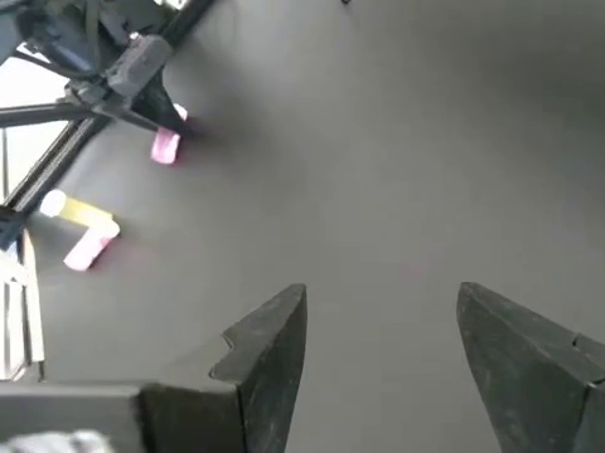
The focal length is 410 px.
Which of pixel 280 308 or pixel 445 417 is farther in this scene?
pixel 445 417

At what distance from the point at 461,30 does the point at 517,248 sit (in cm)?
17.8

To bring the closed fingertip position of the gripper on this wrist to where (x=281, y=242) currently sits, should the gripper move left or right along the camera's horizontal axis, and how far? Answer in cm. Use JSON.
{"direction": "left", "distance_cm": 3.7}

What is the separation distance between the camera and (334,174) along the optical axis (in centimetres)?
31.9

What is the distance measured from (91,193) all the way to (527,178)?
516mm

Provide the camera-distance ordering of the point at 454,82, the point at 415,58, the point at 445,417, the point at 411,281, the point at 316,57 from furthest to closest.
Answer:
the point at 316,57
the point at 415,58
the point at 454,82
the point at 411,281
the point at 445,417

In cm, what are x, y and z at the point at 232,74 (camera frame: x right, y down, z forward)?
(-7.6, -16.7, 45.8)

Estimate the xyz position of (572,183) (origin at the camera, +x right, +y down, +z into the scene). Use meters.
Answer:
(0.151, -0.024, 0.213)

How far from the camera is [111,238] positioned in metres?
0.47

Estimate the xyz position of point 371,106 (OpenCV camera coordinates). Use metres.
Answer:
(0.055, -0.096, 0.323)

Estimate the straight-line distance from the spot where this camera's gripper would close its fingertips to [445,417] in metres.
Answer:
0.14

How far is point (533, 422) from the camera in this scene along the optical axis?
0.219ft

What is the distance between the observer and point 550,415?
62mm

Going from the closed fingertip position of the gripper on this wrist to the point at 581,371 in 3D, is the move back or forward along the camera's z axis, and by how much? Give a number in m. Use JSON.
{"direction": "back", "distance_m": 0.051}

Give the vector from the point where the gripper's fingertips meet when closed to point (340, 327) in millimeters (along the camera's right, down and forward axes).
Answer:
(4, 48, 160)

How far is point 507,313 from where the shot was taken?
80 millimetres

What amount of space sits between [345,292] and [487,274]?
9.3 cm

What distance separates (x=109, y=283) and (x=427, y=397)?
1.176 ft

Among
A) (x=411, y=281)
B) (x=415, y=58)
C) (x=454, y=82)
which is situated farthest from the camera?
(x=415, y=58)

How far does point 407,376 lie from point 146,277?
28.4 centimetres

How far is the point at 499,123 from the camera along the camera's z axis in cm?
25.1

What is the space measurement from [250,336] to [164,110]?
16.01 inches

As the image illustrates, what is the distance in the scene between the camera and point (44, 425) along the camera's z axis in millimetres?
37

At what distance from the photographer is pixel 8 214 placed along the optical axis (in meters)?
0.63

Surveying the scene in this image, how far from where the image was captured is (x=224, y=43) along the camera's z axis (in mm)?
496

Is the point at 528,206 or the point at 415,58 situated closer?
the point at 528,206

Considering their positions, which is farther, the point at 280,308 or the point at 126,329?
the point at 126,329
